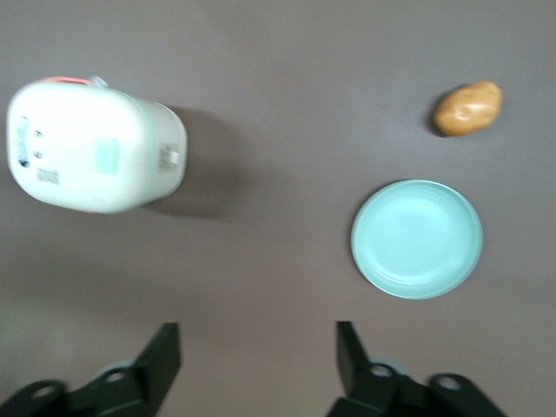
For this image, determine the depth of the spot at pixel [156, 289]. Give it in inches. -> The distance from the camera to the spot at pixel [156, 289] is 25.1 inches.
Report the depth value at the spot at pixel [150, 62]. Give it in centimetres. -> The spot at pixel [150, 62] has a depth from the camera of 56.3 centimetres.
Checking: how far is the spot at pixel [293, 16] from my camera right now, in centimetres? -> The distance between the lens and the spot at pixel [293, 16] is 52.2 centimetres.
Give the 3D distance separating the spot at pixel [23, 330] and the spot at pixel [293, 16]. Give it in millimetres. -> Taking depth into account, the spot at pixel [23, 330] and the spot at pixel [293, 16] are 811 millimetres apart.
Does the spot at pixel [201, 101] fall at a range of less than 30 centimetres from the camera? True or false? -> false
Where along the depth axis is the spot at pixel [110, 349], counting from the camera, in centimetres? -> Along the camera's viewing axis, the spot at pixel [110, 349] is 67.8 centimetres out.
